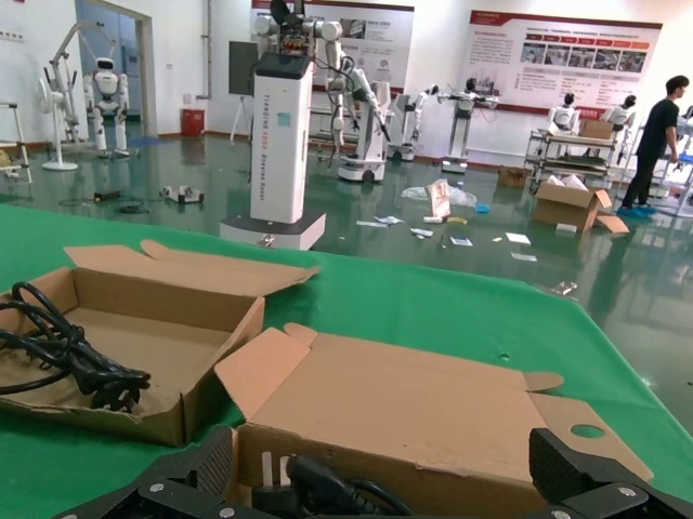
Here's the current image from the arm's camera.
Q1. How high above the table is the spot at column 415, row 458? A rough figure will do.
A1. It's 0.05 m up.

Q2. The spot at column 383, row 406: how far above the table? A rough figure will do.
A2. It's 0.03 m up.

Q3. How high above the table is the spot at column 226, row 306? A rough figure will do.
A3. Its height is 0.03 m.

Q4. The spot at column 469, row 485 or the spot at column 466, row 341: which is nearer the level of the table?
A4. The spot at column 466, row 341 is lower.

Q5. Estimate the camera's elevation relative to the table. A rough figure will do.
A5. The camera is at 0.26 m.

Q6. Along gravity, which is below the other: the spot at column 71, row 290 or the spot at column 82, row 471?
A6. The spot at column 82, row 471 is lower.

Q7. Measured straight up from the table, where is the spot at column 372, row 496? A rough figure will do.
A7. It's 0.03 m up.

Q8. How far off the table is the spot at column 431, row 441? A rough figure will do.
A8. It's 0.04 m up.

